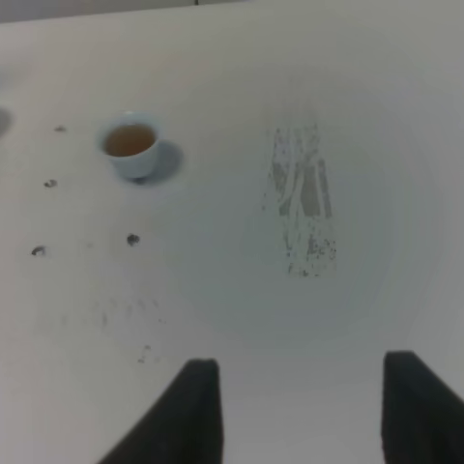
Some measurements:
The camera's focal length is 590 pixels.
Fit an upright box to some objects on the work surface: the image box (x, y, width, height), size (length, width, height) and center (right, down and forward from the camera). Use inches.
1. white cup: [98, 111, 62, 69], [1.9, 1.8, 1.5], [-3.3, -2.6, 20.5] in

